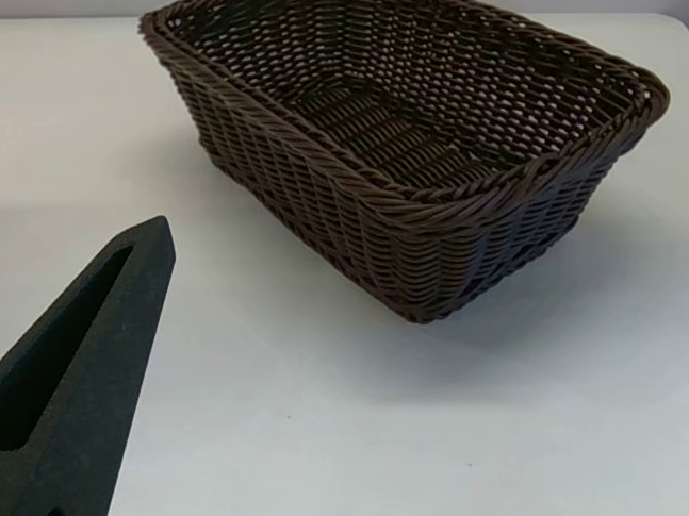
Of the two, pixel [302, 290] and pixel [332, 462], the one nearest the camera is pixel [332, 462].
Pixel [417, 116] and pixel [458, 337] are 23.0 centimetres apart.
Behind pixel [641, 305], at a greater camera distance, sits pixel [417, 116], by 16.1 centimetres.
In this image, the depth of pixel [458, 337] is roughly 36.5 centimetres.
From the viewpoint of this photo, pixel [55, 430] is 7.8 centimetres away.
The picture puts pixel [667, 16] at a depth of 69.2 centimetres.
